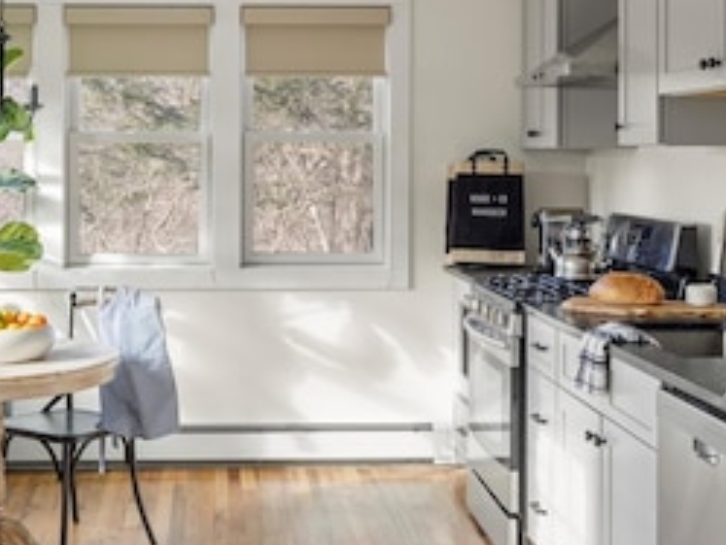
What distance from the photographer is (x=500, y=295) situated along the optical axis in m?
4.68

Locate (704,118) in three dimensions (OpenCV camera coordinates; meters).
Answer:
(1.11, -0.51, 4.24)

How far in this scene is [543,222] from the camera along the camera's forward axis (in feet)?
18.7

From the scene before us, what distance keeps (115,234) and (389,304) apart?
1.34 meters

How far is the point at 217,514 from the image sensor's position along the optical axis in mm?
5140

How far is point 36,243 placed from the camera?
507 cm

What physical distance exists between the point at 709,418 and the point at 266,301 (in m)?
3.39

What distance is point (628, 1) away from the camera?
4472mm

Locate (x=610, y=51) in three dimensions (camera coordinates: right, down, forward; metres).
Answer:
(0.93, -0.84, 4.84)

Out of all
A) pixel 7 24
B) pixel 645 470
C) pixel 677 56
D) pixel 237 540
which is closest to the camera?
pixel 645 470

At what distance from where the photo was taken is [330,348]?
5.97 metres

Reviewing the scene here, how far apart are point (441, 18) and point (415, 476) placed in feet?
6.94

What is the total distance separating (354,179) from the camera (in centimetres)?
605

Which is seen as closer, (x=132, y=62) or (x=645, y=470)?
(x=645, y=470)

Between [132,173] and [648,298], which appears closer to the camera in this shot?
[648,298]

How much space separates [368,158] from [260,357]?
1.07 metres

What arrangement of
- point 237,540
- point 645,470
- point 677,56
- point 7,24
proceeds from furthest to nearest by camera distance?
1. point 7,24
2. point 237,540
3. point 677,56
4. point 645,470

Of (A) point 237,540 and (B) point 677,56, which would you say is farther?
(A) point 237,540

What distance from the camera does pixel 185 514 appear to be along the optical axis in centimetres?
513

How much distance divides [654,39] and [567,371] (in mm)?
1144

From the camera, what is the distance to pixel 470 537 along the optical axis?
4908 mm

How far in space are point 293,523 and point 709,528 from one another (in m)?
2.50

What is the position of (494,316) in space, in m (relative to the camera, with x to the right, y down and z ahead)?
(0.48, 0.16, 4.76)
